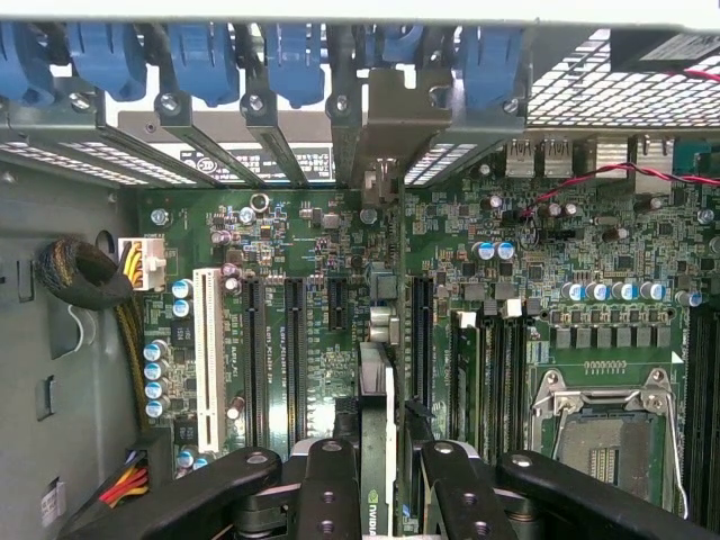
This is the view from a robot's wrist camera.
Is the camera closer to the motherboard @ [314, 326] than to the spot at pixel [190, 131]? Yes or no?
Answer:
no
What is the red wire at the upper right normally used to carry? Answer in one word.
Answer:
Electricity
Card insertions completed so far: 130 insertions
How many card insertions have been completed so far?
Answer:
130 insertions
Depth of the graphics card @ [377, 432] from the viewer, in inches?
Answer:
about 5.0 in
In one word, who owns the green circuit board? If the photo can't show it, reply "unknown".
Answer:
Unknown
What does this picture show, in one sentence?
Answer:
A black gripper reaches into an open computer case, around a card standing upright on a green circuit board with slots, a metal-framed socket and coloured wires.
